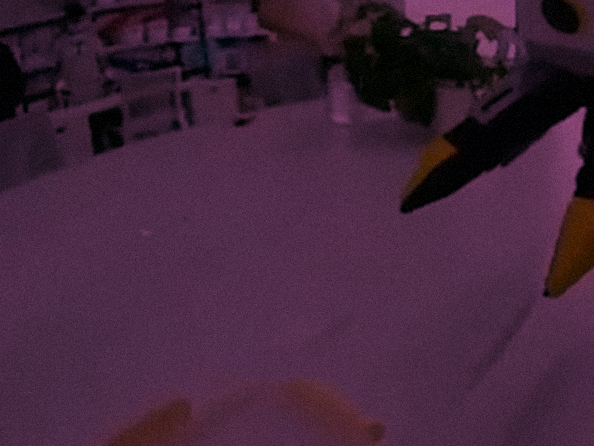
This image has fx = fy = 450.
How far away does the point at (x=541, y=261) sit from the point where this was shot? Depth: 40.0 cm.
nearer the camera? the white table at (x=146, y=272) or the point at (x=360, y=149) The closer one is the white table at (x=146, y=272).
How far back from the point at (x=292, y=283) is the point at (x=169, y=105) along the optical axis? About 265.5 cm further away.
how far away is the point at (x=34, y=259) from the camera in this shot Its depth is about 48.5 cm.
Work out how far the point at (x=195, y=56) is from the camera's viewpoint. The depth is 423.4 cm.
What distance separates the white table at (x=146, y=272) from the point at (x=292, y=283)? Roughly 15.0 cm.
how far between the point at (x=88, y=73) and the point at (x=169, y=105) ~135.3 cm
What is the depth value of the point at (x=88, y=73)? About 371.8 cm from the camera.
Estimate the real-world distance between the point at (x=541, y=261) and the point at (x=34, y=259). About 56.5 cm apart.
